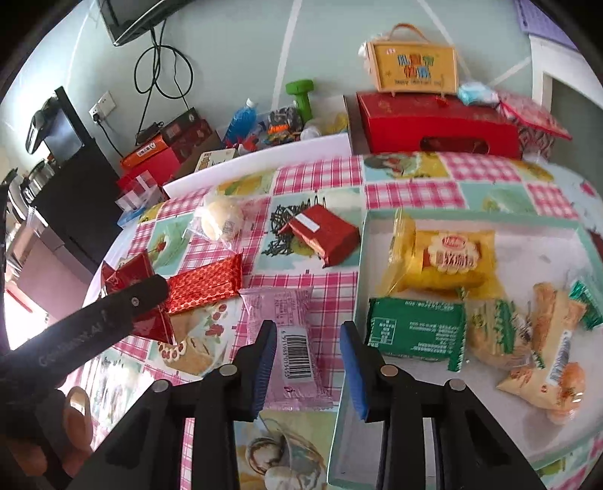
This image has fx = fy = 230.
Measured in 3D, the distance from pixel [397, 436] to pixel [256, 140] is 58.3 cm.
Measured in 3D, the distance from pixel [419, 296] to pixel [269, 69] is 63.6 cm.
Measured in 3D, the distance from pixel [197, 173] to pixel [458, 314] is 46.5 cm.
From the viewpoint of this photo, pixel [269, 69] is 44.2 cm away.
Out of pixel [197, 173] and pixel [228, 199], closest to the camera is pixel [228, 199].
Pixel [256, 140] sits 49.2 cm from the camera.
The scene depth at pixel [419, 296] is 16.3 cm.
From the lens, pixel [397, 436] is about 4.5 cm away.
